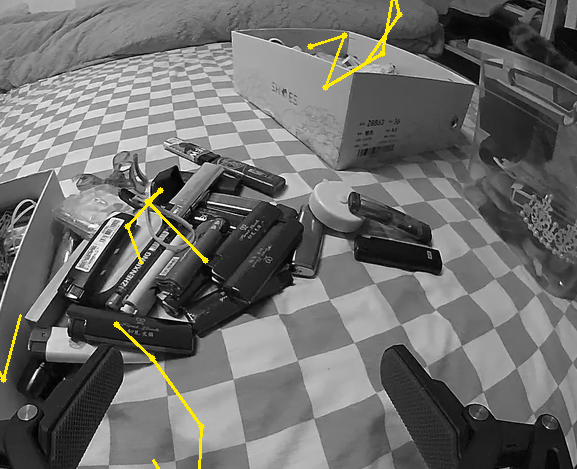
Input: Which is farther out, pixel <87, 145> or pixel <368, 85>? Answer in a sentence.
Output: Ranking pixel <87, 145> and pixel <368, 85> by depth, the farther comes out as pixel <87, 145>.
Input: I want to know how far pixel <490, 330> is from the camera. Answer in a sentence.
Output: Seen from the camera, pixel <490, 330> lies at a depth of 18.8cm.
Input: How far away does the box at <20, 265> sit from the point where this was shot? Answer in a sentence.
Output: The box at <20, 265> has a depth from the camera of 14.4cm.
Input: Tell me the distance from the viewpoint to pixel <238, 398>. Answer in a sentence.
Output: Pixel <238, 398> lies at roughly 14.8cm from the camera.
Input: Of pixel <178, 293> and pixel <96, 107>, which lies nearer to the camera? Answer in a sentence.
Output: In the depth comparison of pixel <178, 293> and pixel <96, 107>, the closer one is pixel <178, 293>.
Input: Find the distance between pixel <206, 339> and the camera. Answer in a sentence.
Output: Pixel <206, 339> sits 17.5cm from the camera.
